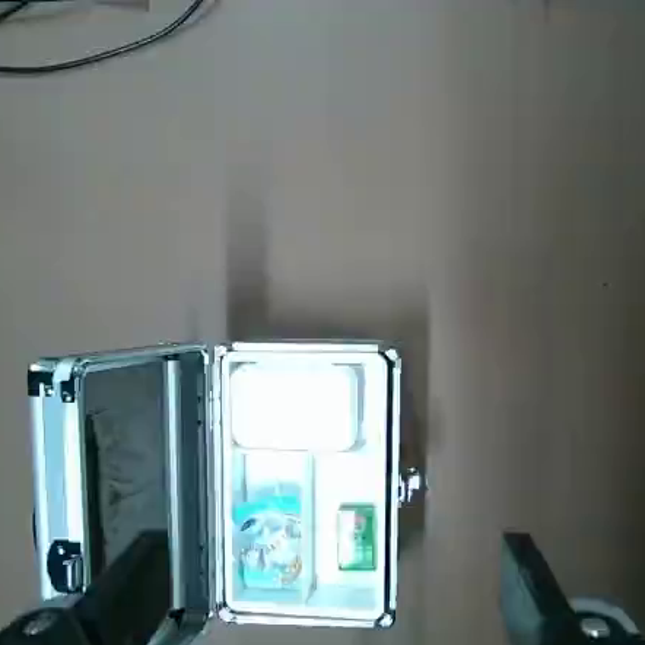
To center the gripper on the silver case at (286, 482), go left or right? left
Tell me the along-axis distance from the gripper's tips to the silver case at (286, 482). approximately 14.1 in
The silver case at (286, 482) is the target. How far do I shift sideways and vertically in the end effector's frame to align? left: 2.9 in / down: 4.4 in
